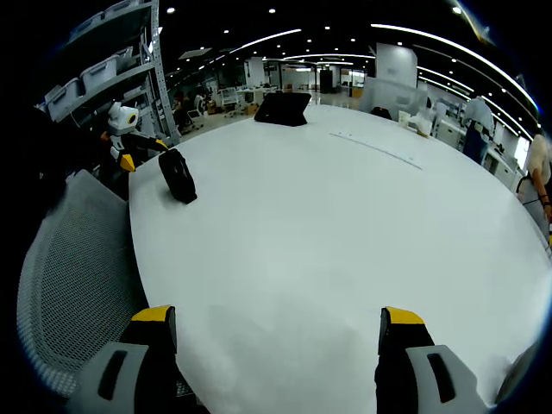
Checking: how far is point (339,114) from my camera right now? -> 0.753 m, roughly.
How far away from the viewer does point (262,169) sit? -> Looks like 0.355 m.
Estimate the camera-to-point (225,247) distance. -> 0.221 m from the camera.
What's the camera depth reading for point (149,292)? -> I'd estimate 0.174 m.
